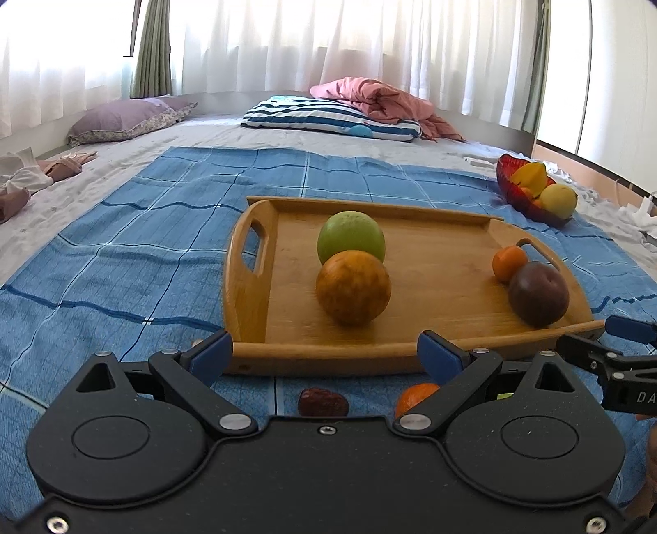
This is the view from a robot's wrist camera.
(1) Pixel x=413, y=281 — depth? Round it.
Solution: Roughly 0.28 m from the viewpoint.
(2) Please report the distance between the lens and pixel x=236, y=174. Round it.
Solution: Close to 0.47 m.
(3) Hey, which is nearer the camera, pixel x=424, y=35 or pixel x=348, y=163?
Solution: Looks like pixel x=348, y=163.
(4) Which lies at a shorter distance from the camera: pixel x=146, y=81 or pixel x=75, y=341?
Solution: I'd say pixel x=75, y=341.
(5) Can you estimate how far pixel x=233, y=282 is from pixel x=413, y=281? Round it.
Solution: About 0.16 m, straight-line.
